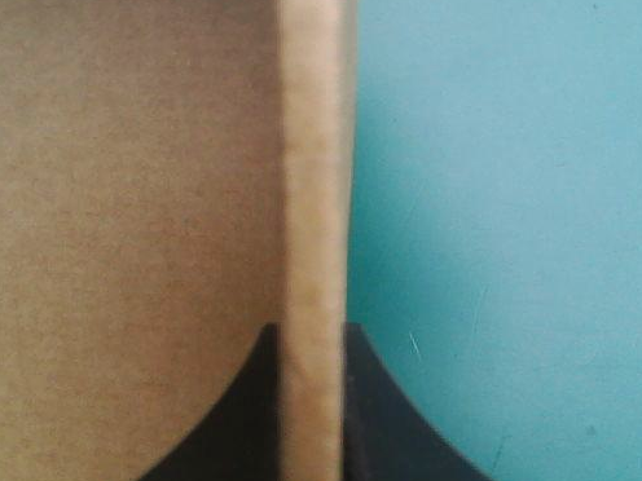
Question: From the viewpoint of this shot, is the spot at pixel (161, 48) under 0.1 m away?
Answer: No.

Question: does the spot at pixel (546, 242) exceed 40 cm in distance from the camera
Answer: No.

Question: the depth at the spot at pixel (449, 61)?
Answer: Roughly 0.261 m.

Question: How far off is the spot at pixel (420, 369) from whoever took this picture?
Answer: Roughly 0.269 m.

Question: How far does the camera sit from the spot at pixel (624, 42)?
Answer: Roughly 0.252 m.

